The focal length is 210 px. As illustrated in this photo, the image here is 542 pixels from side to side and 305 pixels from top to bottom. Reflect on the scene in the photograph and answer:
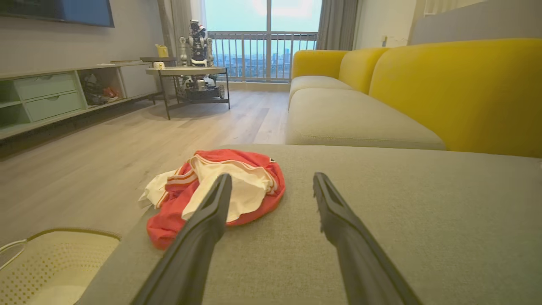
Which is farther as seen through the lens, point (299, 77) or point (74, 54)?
point (299, 77)

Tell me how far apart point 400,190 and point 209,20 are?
14.962 feet

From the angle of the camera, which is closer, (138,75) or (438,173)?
(438,173)

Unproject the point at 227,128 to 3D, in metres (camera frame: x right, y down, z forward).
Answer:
(-0.400, -0.299, 1.877)

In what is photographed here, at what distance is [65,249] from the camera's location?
1.926ft

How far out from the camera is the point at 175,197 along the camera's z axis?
0.321 m

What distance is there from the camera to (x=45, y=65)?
1.665m

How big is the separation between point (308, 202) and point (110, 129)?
2.117 metres

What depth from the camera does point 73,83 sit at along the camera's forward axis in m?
1.629

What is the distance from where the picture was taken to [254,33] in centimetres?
375.9

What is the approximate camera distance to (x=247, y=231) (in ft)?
0.926

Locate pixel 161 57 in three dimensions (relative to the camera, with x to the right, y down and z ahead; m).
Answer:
(-1.496, -1.425, 2.783)

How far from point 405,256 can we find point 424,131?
72.9 centimetres

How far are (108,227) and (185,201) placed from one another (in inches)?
29.45

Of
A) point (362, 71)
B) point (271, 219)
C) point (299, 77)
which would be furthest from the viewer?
point (299, 77)

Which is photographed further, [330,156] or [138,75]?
[138,75]

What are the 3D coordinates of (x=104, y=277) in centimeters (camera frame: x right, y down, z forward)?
(-20.2, 14.1, 24.0)

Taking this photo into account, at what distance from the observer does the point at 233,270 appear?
23.8 centimetres

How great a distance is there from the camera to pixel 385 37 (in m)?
2.107

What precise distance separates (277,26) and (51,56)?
324.2 centimetres

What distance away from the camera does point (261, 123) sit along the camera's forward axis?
6.716 ft

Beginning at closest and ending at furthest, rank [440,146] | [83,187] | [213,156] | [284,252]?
[284,252] → [213,156] → [440,146] → [83,187]

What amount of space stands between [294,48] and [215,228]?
425.8 cm
